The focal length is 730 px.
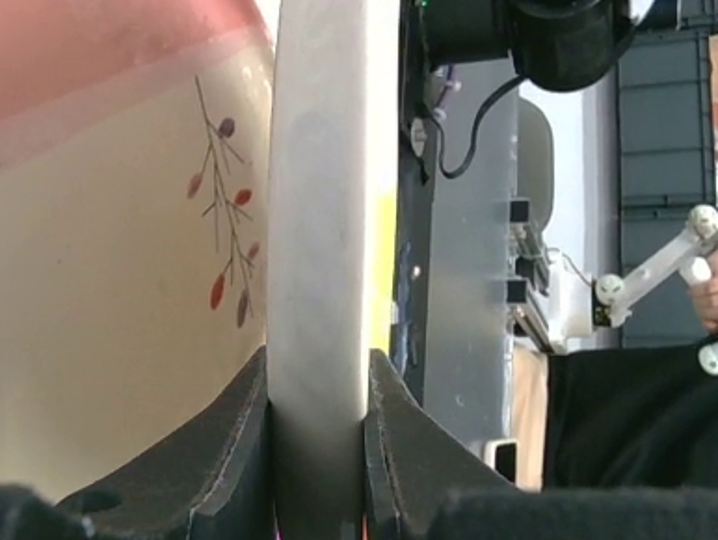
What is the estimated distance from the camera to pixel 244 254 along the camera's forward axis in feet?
0.928

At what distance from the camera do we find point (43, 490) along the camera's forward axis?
0.621ft

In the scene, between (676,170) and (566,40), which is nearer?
(566,40)

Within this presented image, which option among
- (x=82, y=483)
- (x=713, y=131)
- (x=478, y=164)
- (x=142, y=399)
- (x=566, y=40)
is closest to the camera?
(x=82, y=483)

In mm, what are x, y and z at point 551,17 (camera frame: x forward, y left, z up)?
(463, -122, 160)

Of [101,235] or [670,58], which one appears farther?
[670,58]

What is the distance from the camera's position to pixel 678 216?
231.1 cm

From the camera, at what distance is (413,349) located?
1.721 feet

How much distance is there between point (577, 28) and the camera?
0.468 meters

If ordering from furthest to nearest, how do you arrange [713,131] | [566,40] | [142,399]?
[713,131]
[566,40]
[142,399]

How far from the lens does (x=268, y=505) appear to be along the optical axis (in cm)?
10.3

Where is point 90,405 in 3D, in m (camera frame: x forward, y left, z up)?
(0.204, 0.076, -0.038)

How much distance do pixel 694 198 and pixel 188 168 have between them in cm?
234.6

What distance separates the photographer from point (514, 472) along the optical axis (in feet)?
2.935

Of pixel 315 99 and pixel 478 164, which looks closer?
pixel 315 99

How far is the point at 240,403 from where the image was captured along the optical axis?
4.35 inches

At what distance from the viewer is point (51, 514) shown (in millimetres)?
39

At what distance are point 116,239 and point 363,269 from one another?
0.429 ft

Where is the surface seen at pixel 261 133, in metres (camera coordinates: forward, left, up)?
(0.297, 0.040, 0.056)

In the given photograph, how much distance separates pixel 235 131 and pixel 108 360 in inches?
4.19

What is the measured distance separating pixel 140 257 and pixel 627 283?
1.087m

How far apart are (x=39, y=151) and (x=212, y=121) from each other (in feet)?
0.288

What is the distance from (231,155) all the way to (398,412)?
18.9 cm
